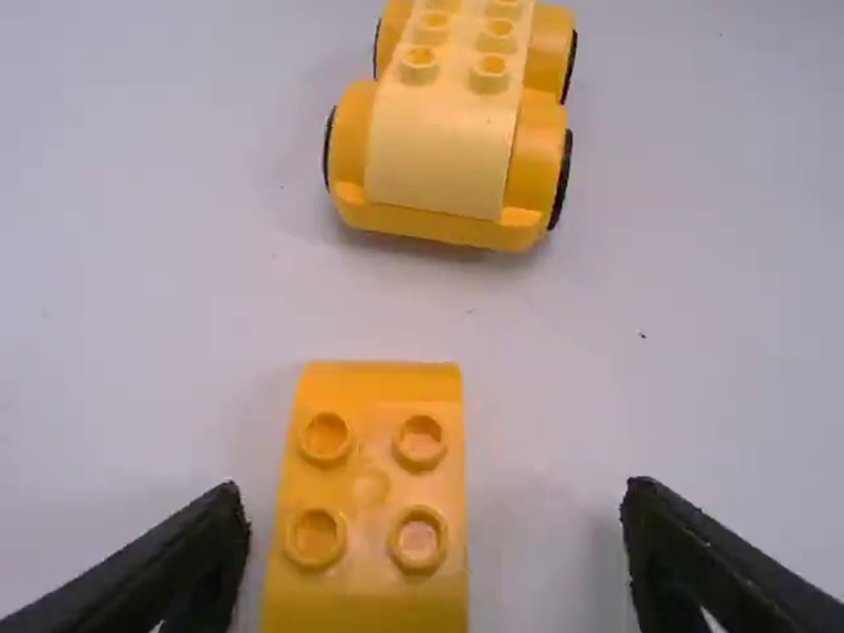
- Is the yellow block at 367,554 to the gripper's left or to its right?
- Left.
